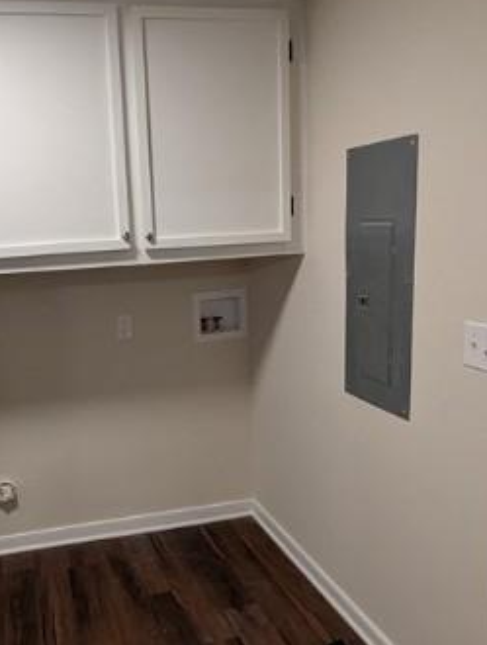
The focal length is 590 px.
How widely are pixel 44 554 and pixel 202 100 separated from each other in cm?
216

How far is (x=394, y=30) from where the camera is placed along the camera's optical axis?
1.89 metres

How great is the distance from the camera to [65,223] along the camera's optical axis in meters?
2.13

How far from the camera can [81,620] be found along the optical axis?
2.26 metres

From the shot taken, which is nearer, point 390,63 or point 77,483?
point 390,63

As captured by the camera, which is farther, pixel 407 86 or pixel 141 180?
pixel 141 180

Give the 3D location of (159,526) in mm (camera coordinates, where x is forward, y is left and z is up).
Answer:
(2972, 453, -1059)

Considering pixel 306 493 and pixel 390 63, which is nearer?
pixel 390 63

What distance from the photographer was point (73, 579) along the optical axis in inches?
99.2

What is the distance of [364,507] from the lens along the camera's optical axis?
2.22 meters

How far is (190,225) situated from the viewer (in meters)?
2.31

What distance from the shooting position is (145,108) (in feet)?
7.17

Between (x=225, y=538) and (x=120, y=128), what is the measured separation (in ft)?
6.50

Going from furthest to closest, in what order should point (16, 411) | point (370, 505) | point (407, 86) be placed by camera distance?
point (16, 411), point (370, 505), point (407, 86)

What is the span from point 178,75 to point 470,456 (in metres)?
1.62

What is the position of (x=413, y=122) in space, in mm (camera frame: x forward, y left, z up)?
(1841, -467, 572)

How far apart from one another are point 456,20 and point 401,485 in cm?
135

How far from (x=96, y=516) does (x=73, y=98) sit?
194cm

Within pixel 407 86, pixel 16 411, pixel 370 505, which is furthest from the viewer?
pixel 16 411

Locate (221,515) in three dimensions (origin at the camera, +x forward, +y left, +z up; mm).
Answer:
(3096, 138, -1023)

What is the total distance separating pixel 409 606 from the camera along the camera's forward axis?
6.60 ft

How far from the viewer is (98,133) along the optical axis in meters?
2.14

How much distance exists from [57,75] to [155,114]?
37 centimetres
